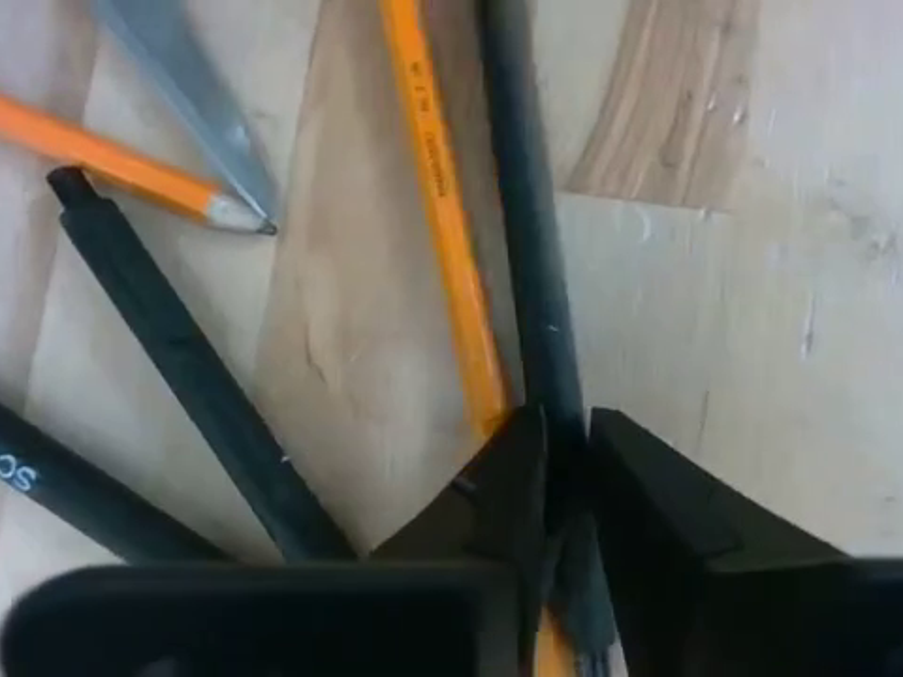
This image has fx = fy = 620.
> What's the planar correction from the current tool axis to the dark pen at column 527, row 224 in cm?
left 0.9 cm, up 4.0 cm
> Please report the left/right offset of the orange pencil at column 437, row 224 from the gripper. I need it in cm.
left 2.2 cm
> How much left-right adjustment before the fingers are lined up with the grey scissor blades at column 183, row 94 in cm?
left 6.0 cm
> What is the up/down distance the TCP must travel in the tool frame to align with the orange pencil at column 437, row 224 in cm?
up 4.0 cm
